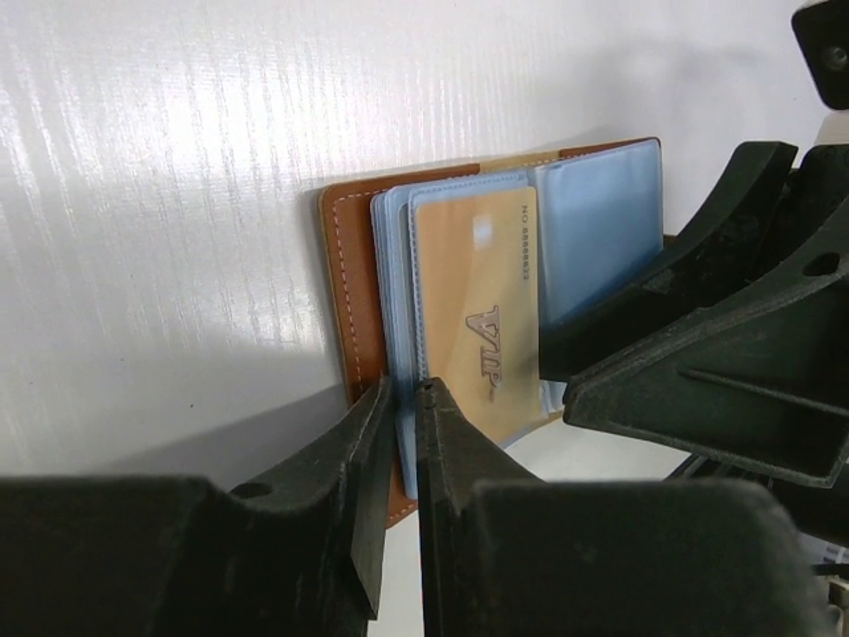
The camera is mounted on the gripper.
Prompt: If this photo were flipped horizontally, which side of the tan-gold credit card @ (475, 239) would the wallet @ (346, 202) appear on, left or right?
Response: right

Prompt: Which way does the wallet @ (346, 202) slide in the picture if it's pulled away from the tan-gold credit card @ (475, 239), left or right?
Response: left

